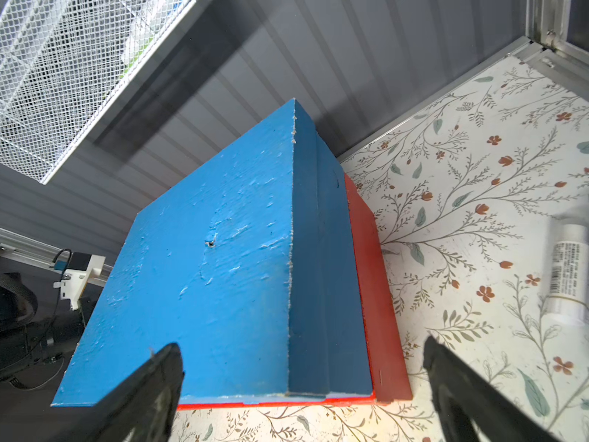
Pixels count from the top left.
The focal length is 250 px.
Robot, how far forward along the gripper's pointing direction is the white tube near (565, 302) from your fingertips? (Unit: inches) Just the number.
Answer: 4.4
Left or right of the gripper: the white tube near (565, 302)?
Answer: right
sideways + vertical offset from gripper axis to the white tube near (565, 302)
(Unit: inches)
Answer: 9.4 right; 3.2 down
